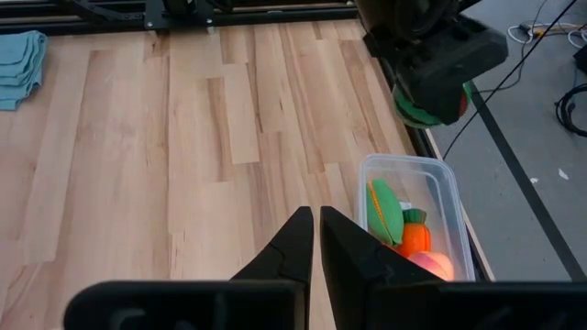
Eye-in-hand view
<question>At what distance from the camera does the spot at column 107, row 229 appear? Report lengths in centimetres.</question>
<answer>~39.7 cm</answer>
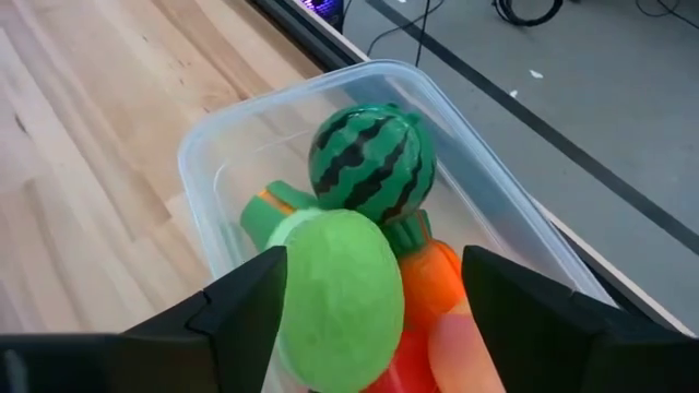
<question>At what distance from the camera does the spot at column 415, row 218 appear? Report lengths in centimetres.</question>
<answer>~17.8 cm</answer>
